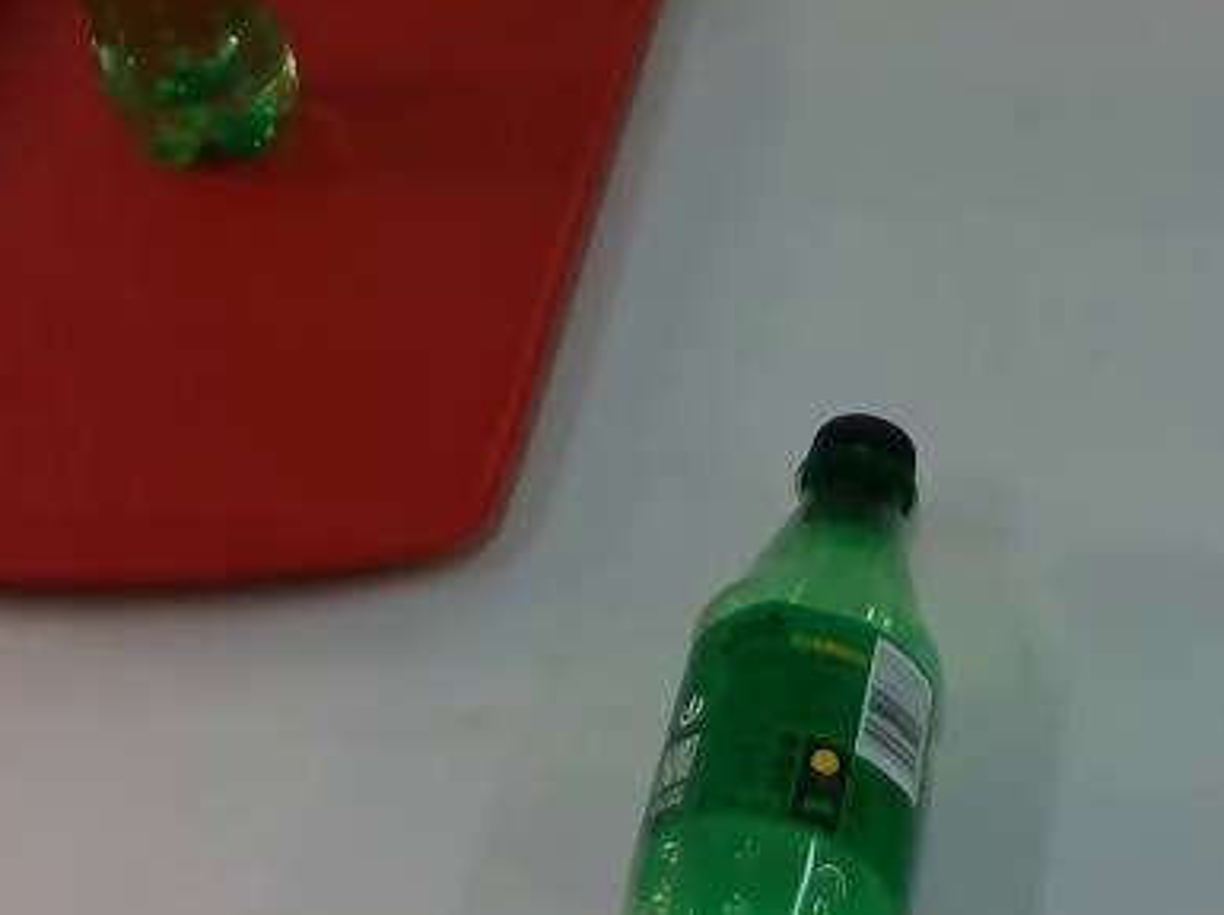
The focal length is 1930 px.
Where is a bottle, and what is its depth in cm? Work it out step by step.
Location: (777, 840)
Edge pixels: (642, 837), (909, 896)
Apparent span = √((909 − 642)² + (896 − 837)²) = 273 px
True span ≈ 5.9 cm
Distance = focal length × true span ÷ apparent span = 1930 × 5.9 ÷ 273 = 41.7 cm
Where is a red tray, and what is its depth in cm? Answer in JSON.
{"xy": [147, 379], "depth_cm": 58.8}
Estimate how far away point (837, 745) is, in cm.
41.7
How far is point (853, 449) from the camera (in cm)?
49.4
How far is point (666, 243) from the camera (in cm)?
62.5
